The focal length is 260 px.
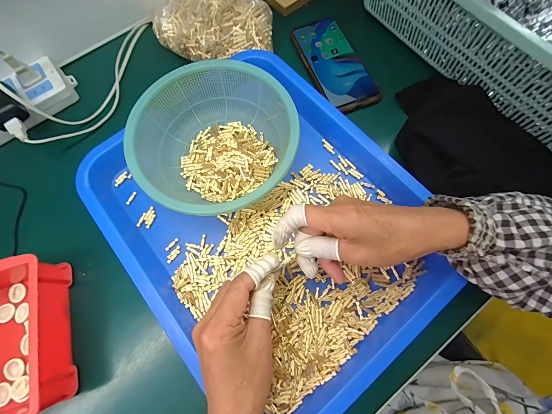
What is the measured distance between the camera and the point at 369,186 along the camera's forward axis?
32.7 centimetres

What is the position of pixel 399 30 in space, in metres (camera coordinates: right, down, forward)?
(0.180, -0.257, 0.385)

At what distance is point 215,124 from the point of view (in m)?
0.359

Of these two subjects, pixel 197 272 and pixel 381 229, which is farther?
pixel 197 272

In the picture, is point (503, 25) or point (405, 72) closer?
point (503, 25)

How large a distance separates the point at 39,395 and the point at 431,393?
1.387 ft

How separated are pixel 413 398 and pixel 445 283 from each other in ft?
0.591

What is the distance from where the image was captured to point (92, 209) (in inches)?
11.82

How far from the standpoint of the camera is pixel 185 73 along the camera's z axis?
321mm

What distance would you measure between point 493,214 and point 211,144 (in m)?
0.308

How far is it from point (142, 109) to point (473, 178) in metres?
0.386

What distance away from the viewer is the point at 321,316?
27.7cm

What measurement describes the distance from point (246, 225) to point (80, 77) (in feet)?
1.195

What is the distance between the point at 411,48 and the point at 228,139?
30.3 centimetres

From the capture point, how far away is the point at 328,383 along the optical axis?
0.843 feet

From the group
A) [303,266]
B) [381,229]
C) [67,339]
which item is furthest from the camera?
[67,339]

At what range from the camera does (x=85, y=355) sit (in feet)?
0.984

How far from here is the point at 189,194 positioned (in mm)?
324

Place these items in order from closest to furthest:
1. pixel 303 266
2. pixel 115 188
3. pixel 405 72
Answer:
pixel 303 266 < pixel 115 188 < pixel 405 72

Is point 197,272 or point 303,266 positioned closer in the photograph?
point 303,266

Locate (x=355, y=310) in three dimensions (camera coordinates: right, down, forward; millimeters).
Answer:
(85, 110, 282)

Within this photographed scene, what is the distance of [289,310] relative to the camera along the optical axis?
0.920 feet

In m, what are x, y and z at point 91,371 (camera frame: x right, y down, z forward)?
(-0.210, 0.188, 0.301)
